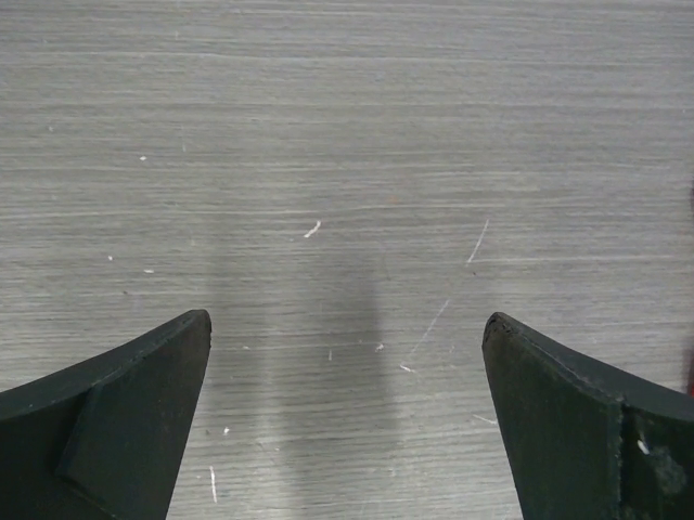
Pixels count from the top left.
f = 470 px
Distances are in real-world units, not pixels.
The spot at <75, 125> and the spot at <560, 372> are 273 mm apart.
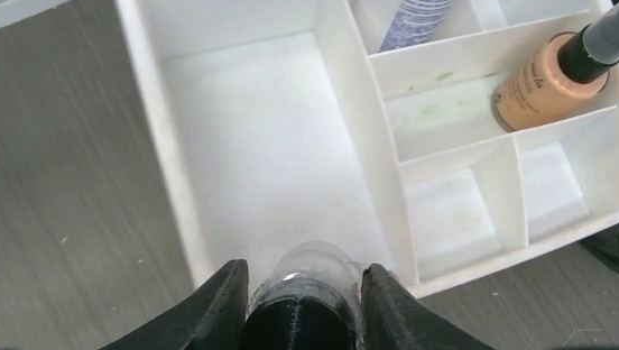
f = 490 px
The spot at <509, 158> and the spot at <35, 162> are 405 mm apart.
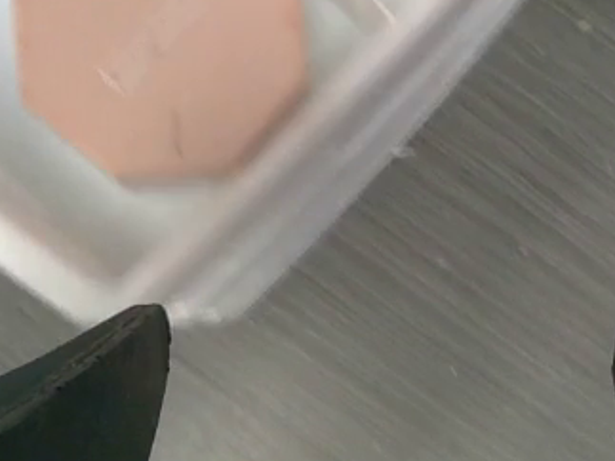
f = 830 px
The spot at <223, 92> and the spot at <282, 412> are 252 mm apart.
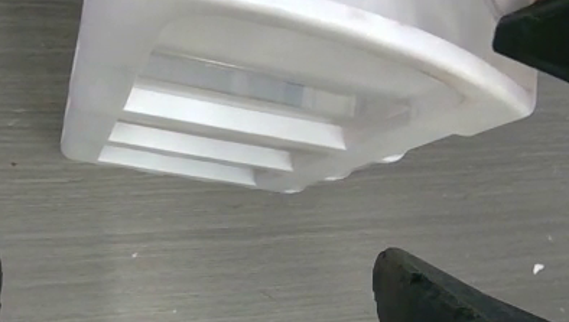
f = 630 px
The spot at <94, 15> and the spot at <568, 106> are 471 mm apart.
